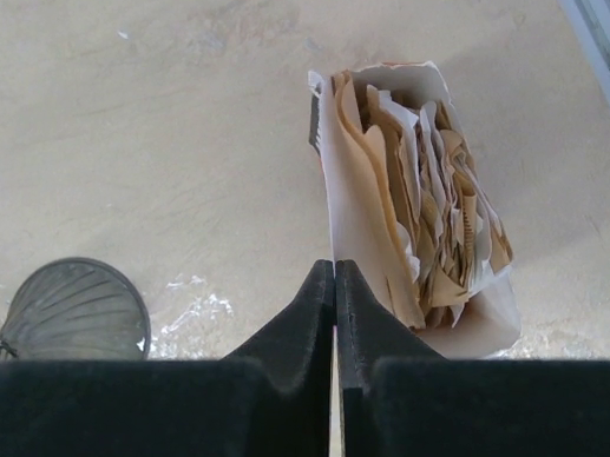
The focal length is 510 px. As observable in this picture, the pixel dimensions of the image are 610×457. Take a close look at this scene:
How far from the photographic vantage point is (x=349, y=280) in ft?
0.401

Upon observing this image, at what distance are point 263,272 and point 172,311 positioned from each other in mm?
73

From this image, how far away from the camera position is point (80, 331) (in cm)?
38.3

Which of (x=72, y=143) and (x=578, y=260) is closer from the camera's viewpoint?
(x=578, y=260)

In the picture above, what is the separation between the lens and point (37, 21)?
15.17 inches

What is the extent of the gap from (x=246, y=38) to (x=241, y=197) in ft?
0.373

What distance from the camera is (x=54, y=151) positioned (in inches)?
15.22

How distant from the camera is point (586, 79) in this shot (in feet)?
1.098

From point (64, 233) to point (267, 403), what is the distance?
387 mm

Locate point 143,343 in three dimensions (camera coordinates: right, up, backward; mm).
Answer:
(-115, -83, -378)

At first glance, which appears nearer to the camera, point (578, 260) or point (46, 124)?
point (578, 260)

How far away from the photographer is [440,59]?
1.141 feet

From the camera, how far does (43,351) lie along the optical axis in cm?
38.5

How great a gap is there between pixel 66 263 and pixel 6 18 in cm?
18.8

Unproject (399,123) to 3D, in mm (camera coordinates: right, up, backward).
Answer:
(37, 41, -199)

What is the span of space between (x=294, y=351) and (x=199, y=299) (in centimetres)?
30.4

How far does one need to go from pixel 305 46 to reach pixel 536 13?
16.2cm

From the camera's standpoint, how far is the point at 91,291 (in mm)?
384

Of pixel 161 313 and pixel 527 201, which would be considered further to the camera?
pixel 161 313

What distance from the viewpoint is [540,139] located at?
34.0cm

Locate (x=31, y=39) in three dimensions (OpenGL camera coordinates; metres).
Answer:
(-0.201, 0.140, -0.386)
